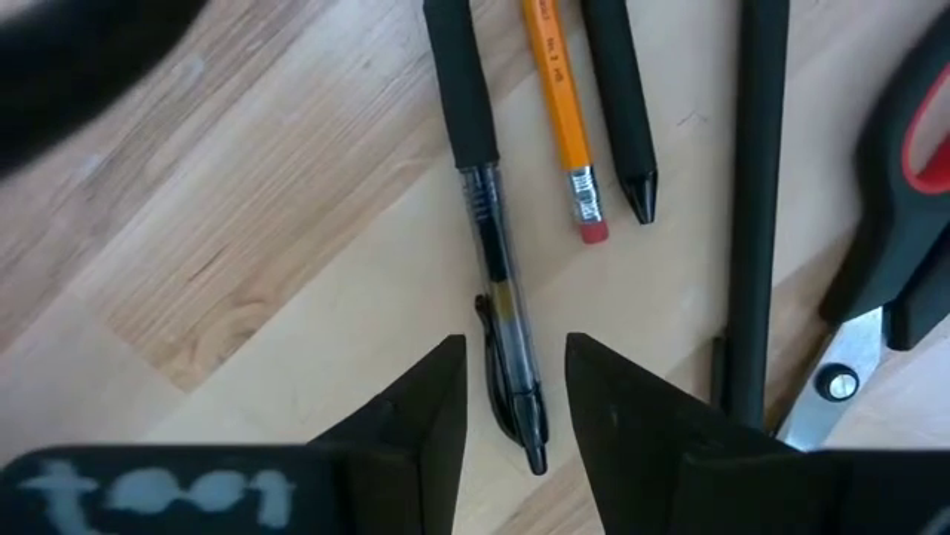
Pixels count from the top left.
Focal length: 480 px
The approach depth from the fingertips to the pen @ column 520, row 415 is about 0.6 in.
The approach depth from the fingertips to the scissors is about 0.7 in.
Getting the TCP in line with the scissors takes 3.8 in right and 0.2 in up.
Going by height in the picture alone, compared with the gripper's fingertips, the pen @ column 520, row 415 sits lower.
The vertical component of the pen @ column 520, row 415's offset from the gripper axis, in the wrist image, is 1.1 in down.
